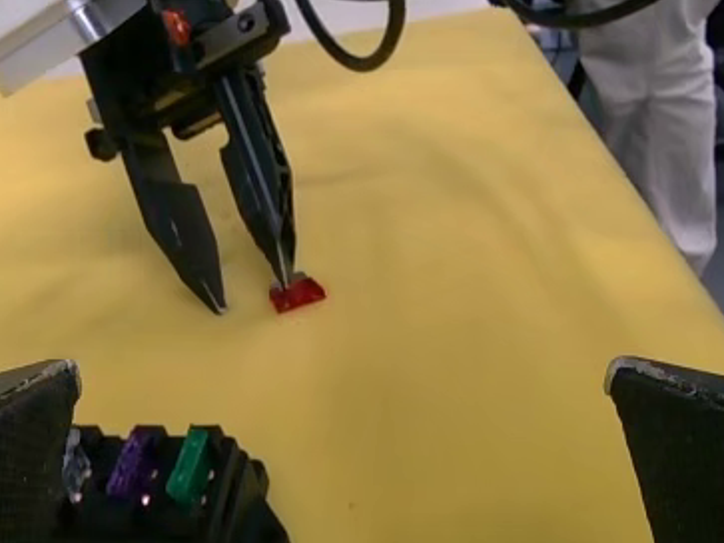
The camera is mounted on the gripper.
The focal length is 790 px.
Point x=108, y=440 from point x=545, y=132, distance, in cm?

24.5 centimetres.

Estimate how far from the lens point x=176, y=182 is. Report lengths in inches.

11.4 inches.

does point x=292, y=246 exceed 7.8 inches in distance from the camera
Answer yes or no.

Yes.

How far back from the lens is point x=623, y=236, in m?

0.289 metres.

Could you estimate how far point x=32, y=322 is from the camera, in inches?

11.4 inches.

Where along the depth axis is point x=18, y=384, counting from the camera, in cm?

8.2 centimetres.

